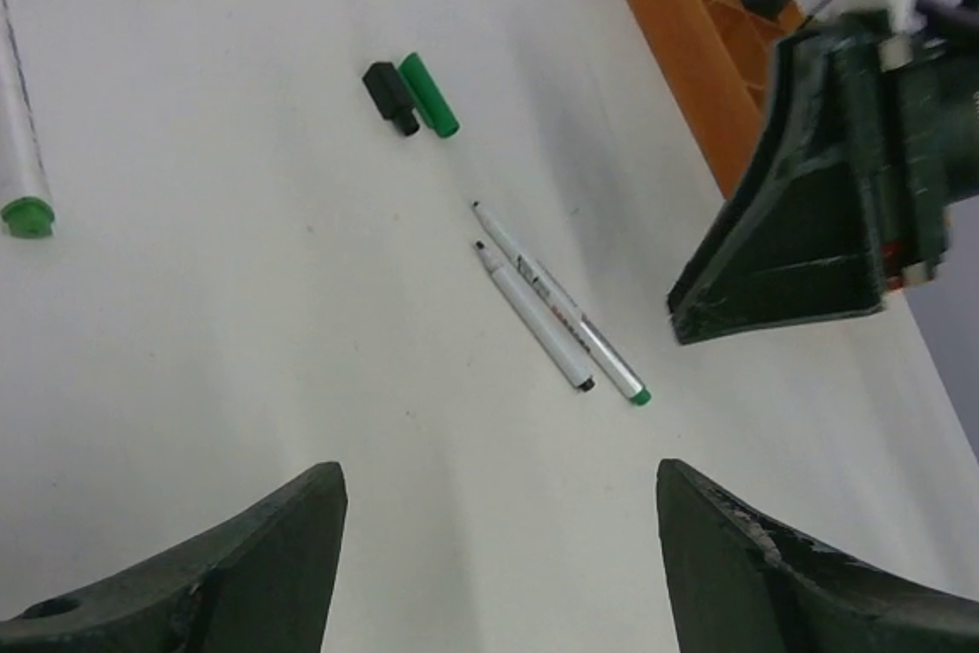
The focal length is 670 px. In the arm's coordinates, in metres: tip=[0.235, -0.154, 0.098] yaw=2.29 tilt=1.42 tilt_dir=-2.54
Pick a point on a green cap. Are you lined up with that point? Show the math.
Green cap: pixel (29, 219)
Where the gripper would land if lowered vertically: (328, 560)
Error right in the picture ≈ -0.106 m
Error up in the picture ≈ 0.079 m
Picture right, in the arm's axes = (cos(yaw), sin(yaw)) = (cos(2.29), sin(2.29)) = (-0.659, 0.752)
Picture up, in the arm's axes = (-sin(yaw), cos(yaw)) = (-0.752, -0.659)
Move = error right · picture right + error up · picture up = -0.106 · (-0.659, 0.752) + 0.079 · (-0.752, -0.659) = (0.010, -0.132) m
Target = tip + move = (0.235, -0.154) + (0.010, -0.132) = (0.245, -0.286) m
Distance to move = √(0.010² + (-0.132)²) = 0.132 m
Lined up (within 0.02 m)? 0.132 ≥ 0.02, so no
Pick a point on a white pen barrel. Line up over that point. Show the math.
White pen barrel: pixel (4, 125)
Where the gripper would land if lowered vertically: (328, 560)
Error right in the picture ≈ -0.120 m
Error up in the picture ≈ 0.106 m
Picture right, in the arm's axes = (cos(yaw), sin(yaw)) = (cos(2.29), sin(2.29)) = (-0.659, 0.752)
Picture up, in the arm's axes = (-sin(yaw), cos(yaw)) = (-0.752, -0.659)
Move = error right · picture right + error up · picture up = -0.120 · (-0.659, 0.752) + 0.106 · (-0.752, -0.659) = (-0.001, -0.160) m
Target = tip + move = (0.235, -0.154) + (-0.001, -0.160) = (0.234, -0.314) m
Distance to move = √((-0.001)² + (-0.160)²) = 0.160 m
Lined up before moving (within 0.02 m)? 0.160 ≥ 0.02, so no
